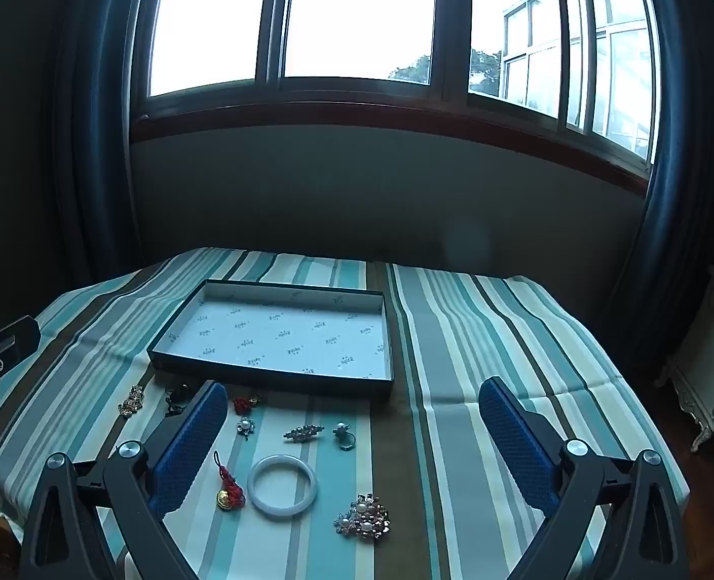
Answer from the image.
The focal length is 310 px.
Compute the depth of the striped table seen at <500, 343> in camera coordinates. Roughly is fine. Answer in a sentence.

The depth is 48cm.

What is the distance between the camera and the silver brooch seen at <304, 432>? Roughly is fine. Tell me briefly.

Depth: 31cm.

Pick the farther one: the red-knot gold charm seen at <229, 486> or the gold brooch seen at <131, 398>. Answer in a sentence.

I'd go with the gold brooch.

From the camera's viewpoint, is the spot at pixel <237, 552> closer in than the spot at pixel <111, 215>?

yes

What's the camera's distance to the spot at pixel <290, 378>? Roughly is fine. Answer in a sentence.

It's roughly 35cm from the lens.

